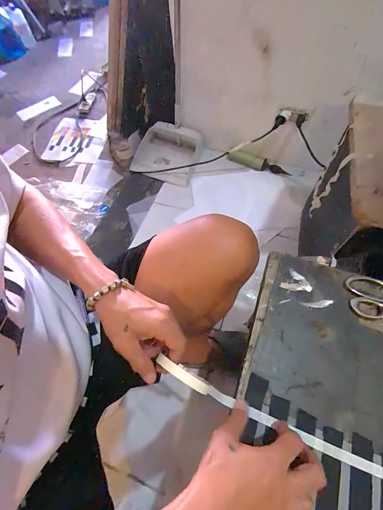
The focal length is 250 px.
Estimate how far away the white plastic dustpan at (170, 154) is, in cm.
108.0
